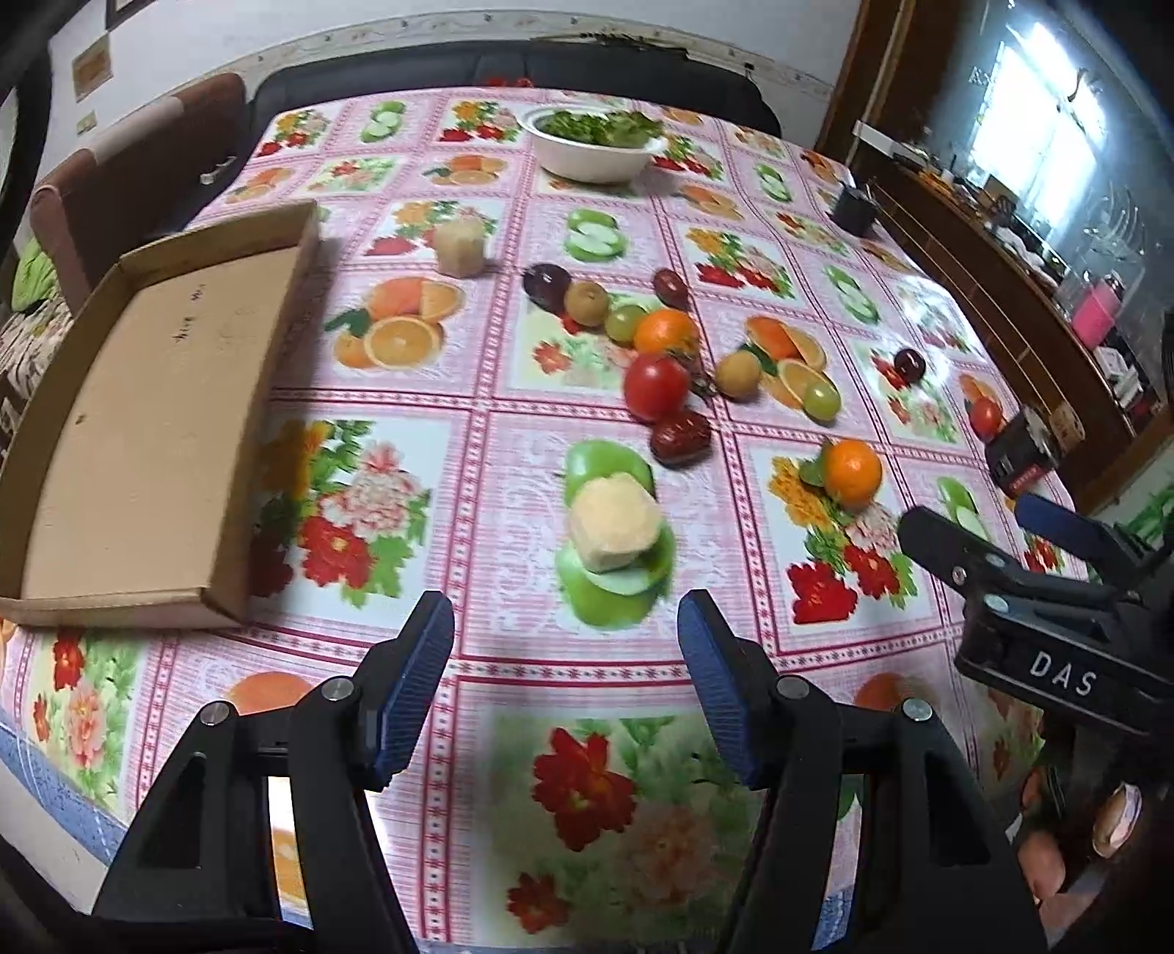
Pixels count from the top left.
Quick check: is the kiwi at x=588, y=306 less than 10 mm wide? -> no
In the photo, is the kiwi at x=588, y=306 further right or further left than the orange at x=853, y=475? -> left
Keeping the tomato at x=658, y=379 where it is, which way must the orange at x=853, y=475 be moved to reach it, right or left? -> left
